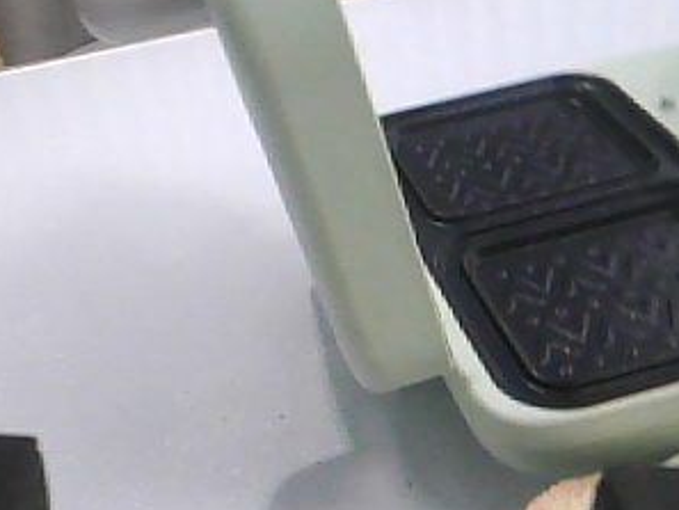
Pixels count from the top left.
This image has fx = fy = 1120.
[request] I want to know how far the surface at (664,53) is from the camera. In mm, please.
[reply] 595 millimetres
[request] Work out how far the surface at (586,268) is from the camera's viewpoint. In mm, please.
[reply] 460 millimetres
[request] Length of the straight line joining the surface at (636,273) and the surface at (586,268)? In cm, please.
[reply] 2.0 centimetres
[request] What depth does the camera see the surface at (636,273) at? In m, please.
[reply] 0.452 metres
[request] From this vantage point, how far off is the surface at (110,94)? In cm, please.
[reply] 80.7 centimetres
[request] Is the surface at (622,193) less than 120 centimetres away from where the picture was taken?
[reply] yes
